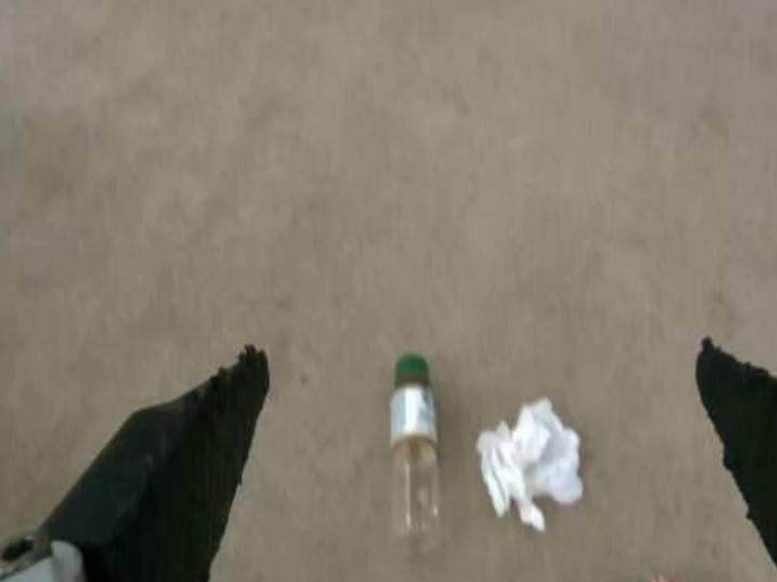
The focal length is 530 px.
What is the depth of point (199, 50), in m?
0.975
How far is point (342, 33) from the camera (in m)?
1.000
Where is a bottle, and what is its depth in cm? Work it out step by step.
Position in the image: (415, 456)
Edges: (392, 450), (438, 448)
Span in the image = sqrt((438 - 392)^2 + (450 - 448)^2) = 46 px
Real span ≈ 5.0 cm
Depth = focal length * real span / span in the image = 530 * 5.0 / 46 = 57.6 cm
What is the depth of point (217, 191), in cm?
80.4
